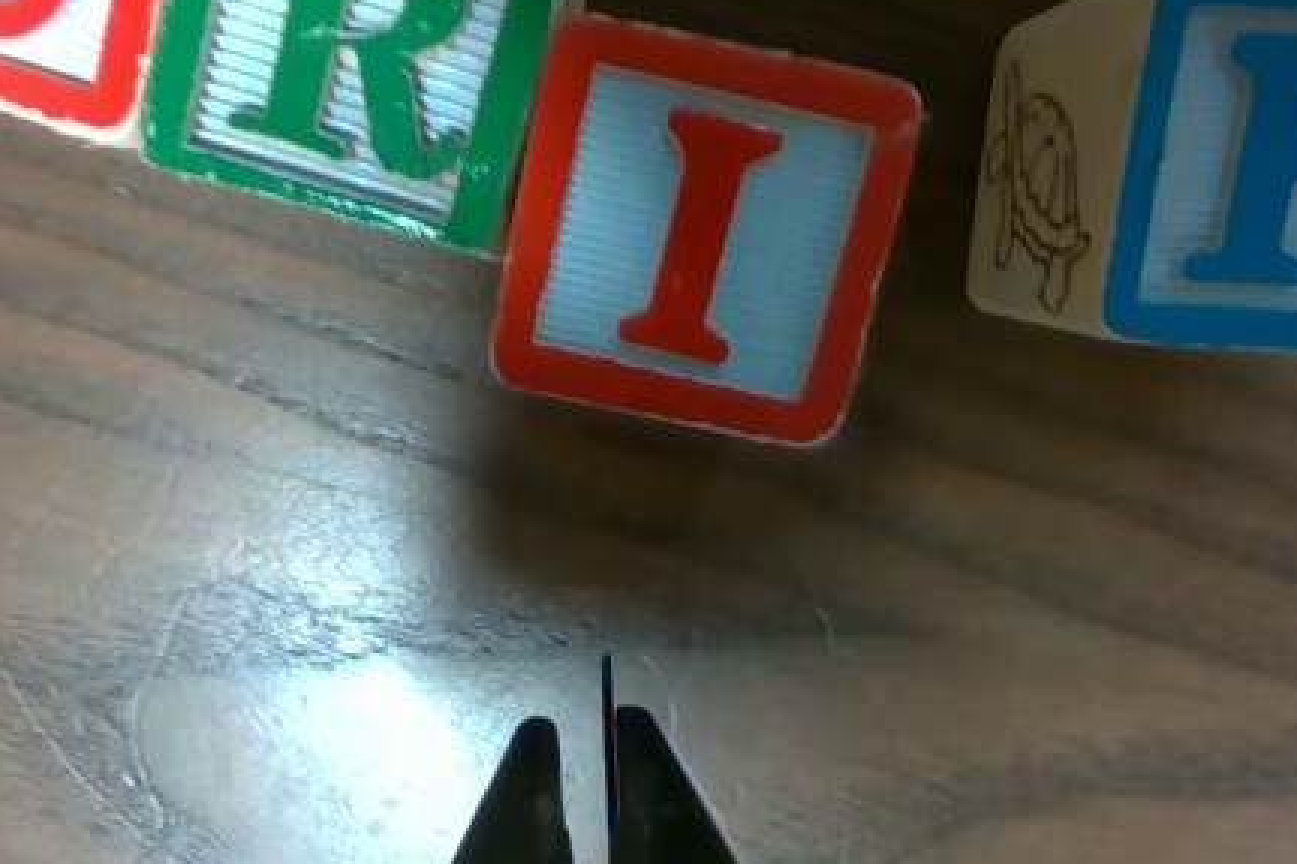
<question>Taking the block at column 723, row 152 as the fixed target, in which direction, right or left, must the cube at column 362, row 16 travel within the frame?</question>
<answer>Right</answer>
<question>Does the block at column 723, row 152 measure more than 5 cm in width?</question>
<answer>No</answer>
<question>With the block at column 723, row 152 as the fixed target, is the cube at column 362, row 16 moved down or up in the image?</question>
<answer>Down</answer>
